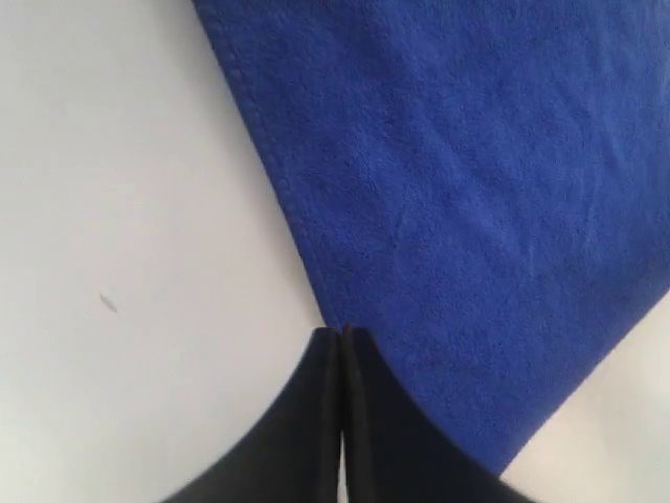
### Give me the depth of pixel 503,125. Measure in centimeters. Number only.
25

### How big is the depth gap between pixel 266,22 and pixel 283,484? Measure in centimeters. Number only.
11

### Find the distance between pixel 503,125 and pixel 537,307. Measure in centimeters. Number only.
10

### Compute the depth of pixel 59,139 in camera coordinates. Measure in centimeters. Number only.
16

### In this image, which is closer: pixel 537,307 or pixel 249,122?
pixel 249,122

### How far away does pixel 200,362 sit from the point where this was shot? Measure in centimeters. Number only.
19

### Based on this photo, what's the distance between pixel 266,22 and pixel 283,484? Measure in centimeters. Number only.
15

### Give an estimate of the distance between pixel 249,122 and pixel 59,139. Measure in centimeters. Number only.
6

